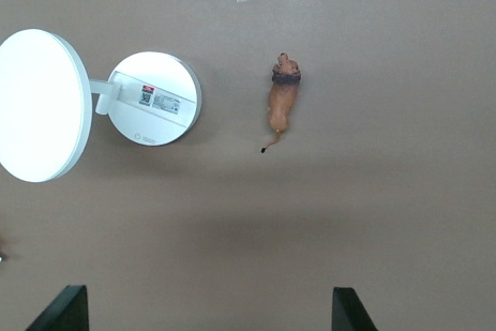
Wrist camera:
wrist-cam fingertip alignment to the white round-based stand located at (38, 91) - 14 centimeters left / 9 centimeters up
the white round-based stand located at (38, 91) distance from viewpoint - 31 centimeters
